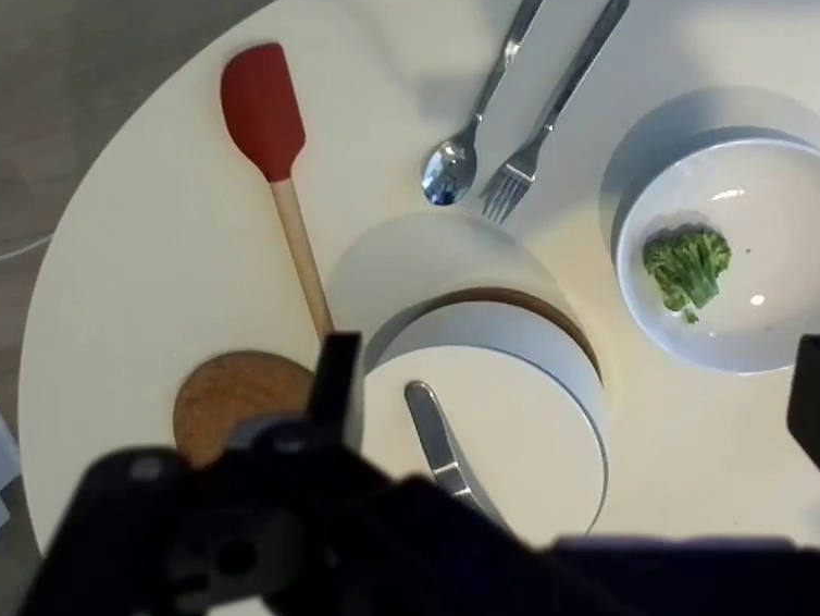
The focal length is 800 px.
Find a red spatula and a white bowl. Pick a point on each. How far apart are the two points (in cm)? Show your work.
Red spatula: pixel (263, 109), depth ≈ 62.3 cm
White bowl: pixel (799, 304), depth ≈ 60.8 cm
Gap across the image ≈ 43.8 cm
Depth gap = 62.3 - 60.8 = 1.5 cm
Distance = √(gap across the image² + depth gap²) = √(43.8² + 1.5²) = 43.8 cm
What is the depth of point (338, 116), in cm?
63.9
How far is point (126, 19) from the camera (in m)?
1.412
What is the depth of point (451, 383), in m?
0.566
